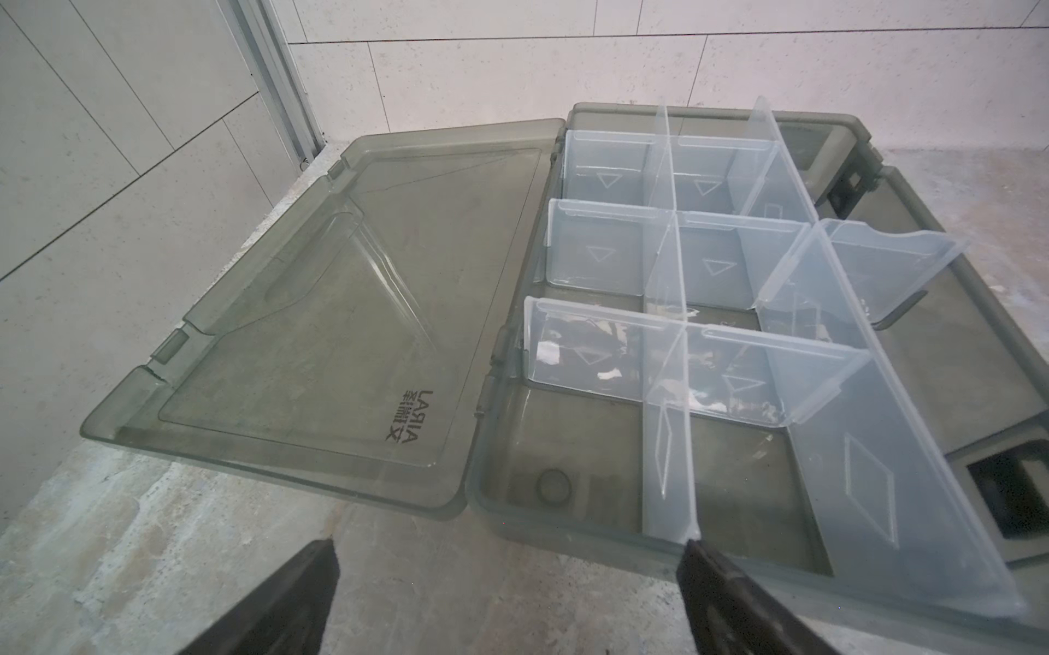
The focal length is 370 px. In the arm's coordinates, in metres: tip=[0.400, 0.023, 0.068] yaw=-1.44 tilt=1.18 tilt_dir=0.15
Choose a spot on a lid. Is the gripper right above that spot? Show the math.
Lid: at (314, 380)
Spot straight below the gripper: (512, 599)
Error right in the image ≈ -0.109 m
Error up in the image ≈ 0.098 m
Image right, in the arm's axes = (cos(yaw), sin(yaw)) = (cos(-1.44), sin(-1.44)) = (0.130, -0.991)
Image up, in the arm's axes = (-sin(yaw), cos(yaw)) = (0.991, 0.130)
Move = error right × image right + error up × image up = -0.109 × (0.130, -0.991) + 0.098 × (0.991, 0.130) = (0.083, 0.121) m
Goal = tip + move = (0.400, 0.023) + (0.083, 0.121) = (0.483, 0.144) m
Length of the move = √(0.083² + 0.121²) = 0.147 m
Lined up (within 0.02 m)? 0.147 ≥ 0.02, so no
